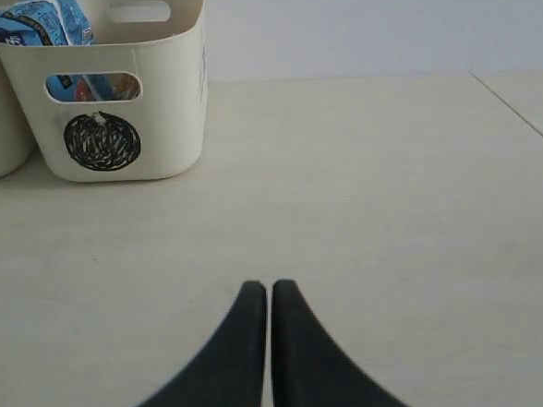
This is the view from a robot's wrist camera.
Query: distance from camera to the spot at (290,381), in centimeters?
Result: 7.5
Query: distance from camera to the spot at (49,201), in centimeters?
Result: 44.4
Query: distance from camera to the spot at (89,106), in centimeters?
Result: 40.5
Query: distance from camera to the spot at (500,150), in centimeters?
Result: 51.1
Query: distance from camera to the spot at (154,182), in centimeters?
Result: 46.9
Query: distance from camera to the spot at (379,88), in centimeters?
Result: 65.4
